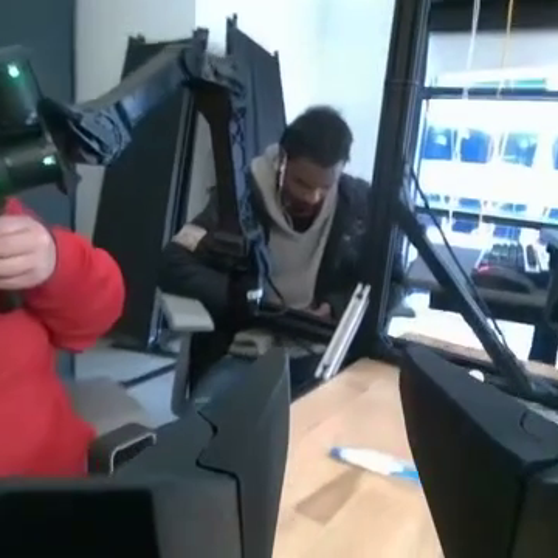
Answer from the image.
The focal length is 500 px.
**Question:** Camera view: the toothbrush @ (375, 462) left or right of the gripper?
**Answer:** Right for the toothbrush @ (375, 462).

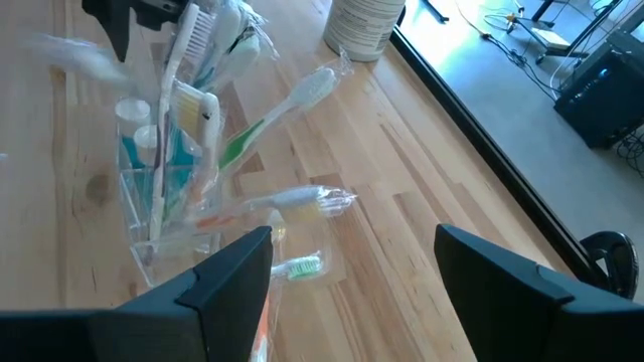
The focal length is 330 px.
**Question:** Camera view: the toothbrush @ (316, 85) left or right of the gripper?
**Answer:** Left for the toothbrush @ (316, 85).

